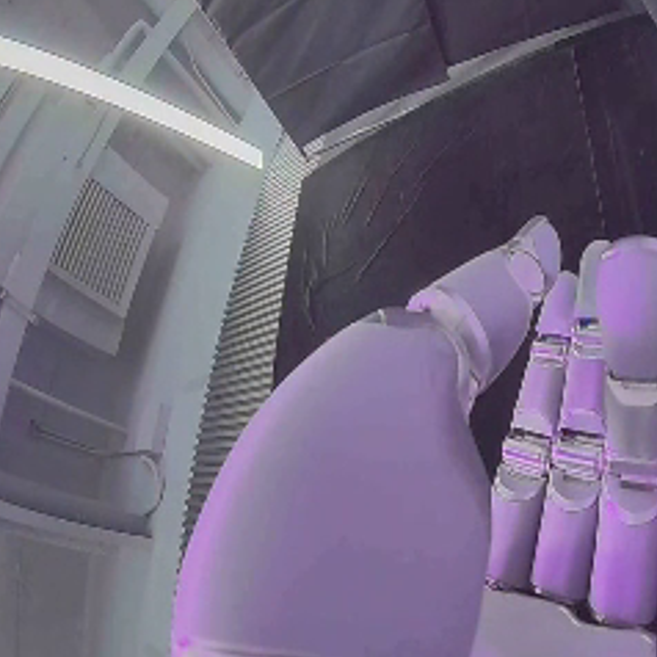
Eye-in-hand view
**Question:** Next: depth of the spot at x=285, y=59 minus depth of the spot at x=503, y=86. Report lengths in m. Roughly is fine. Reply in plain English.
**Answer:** 0.2 m more distance.

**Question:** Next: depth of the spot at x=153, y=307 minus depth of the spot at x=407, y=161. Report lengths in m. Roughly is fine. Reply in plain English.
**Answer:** 1.0 m more distance.

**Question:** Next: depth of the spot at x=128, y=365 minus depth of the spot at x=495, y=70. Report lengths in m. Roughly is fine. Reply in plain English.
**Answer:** 1.1 m more distance.

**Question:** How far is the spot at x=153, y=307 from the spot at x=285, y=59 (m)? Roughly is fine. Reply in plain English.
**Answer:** About 1.5 m apart.

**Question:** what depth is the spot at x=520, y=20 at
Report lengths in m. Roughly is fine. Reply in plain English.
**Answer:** 1.0 m.

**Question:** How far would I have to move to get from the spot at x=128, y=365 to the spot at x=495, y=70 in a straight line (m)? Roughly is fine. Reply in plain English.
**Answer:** Roughly 2.3 m in a straight line.

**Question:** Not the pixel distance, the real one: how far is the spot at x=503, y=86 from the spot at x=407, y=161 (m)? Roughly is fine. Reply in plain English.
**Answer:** That's roughly 0.4 m.

